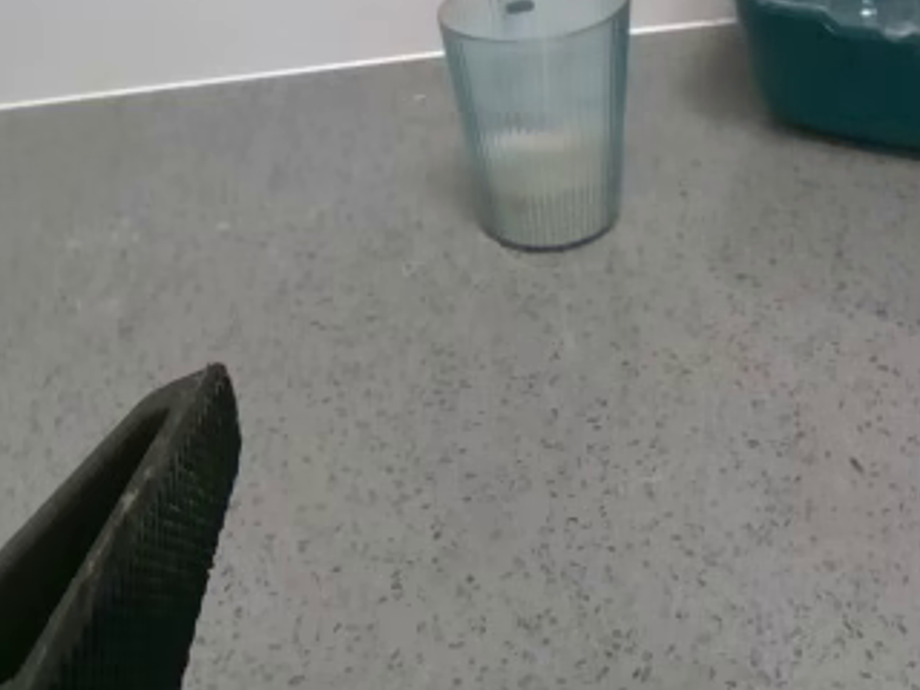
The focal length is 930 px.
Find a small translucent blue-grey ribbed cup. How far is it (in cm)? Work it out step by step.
Position in the image: (564, 168)
Edges: (458, 107), (622, 107)
Size in pixels = 622 - 458 = 164 px
Real size ≈ 7.3 cm
Depth = focal length × real size / size in pixels = 930 × 7.3 / 164 = 41.4 cm
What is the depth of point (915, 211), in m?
0.446
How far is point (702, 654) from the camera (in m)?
0.293
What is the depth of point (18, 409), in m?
0.415
